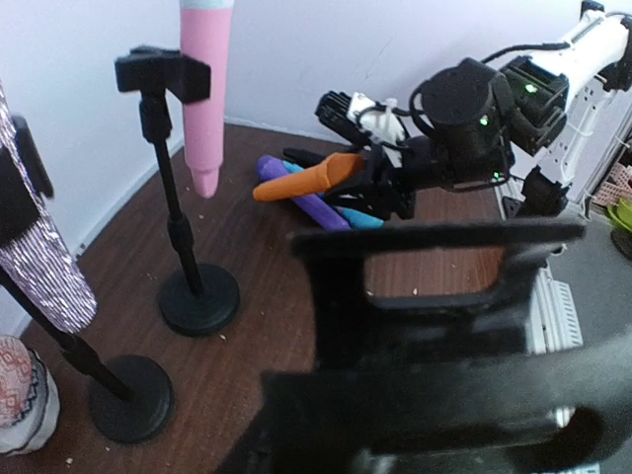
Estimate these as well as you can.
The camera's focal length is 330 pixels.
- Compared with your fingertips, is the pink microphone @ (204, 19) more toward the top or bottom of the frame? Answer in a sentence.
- The pink microphone @ (204, 19) is nearer the top of the frame than the fingertips.
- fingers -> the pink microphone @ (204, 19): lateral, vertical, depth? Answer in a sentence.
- To land the fingertips on the pink microphone @ (204, 19), translate the gripper 0.075 meters to the left, 0.146 meters up and 0.139 meters forward.
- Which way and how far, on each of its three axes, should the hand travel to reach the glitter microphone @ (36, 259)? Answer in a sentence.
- My fingers reach the glitter microphone @ (36, 259) once I move 0.142 meters to the left, 0.032 meters up and 0.042 meters forward.
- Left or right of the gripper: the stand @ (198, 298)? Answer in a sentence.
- Measured against the claw, the stand @ (198, 298) lies left.
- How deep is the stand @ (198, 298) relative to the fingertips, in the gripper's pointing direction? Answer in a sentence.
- Along the gripper's pointing direction, the stand @ (198, 298) lies ahead of the fingertips by 0.273 meters.
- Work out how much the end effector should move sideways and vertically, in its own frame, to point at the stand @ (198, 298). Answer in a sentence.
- The alignment correction needed for the stand @ (198, 298) in the tool frame is 0.164 meters to the left and 0.138 meters down.
